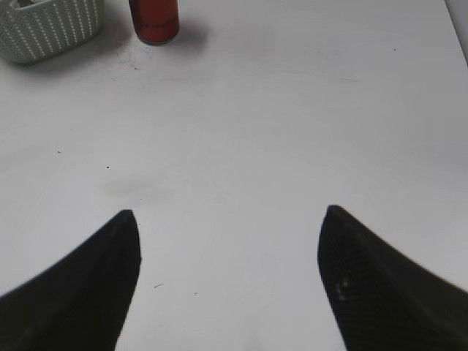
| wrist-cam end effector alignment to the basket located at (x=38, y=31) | 7.6 inches to the left, 1.6 inches up. |
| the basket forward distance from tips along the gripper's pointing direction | 11.9 inches. |
